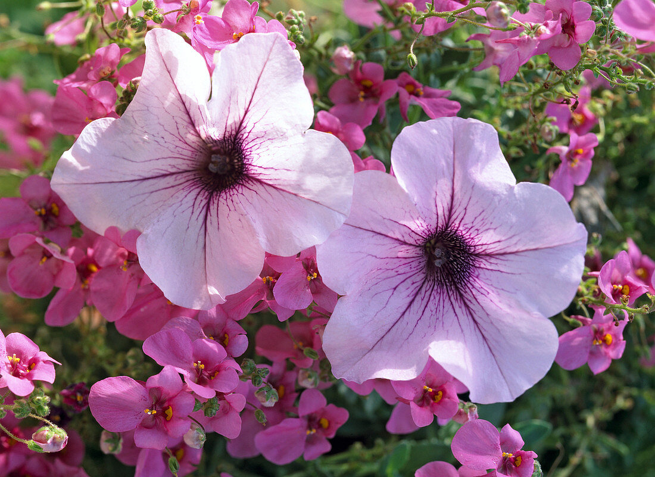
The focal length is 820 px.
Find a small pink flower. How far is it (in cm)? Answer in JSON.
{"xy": [143, 407], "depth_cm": 21.0}
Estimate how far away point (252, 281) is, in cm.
21.3
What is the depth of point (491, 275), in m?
0.222
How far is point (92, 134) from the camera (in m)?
0.214
